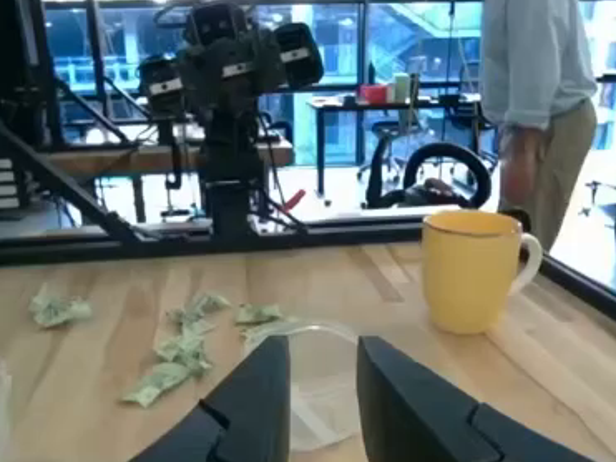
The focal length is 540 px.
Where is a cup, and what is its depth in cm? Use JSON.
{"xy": [475, 241], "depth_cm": 46.0}
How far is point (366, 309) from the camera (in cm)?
56.7
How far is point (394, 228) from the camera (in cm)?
78.1
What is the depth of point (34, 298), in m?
0.570
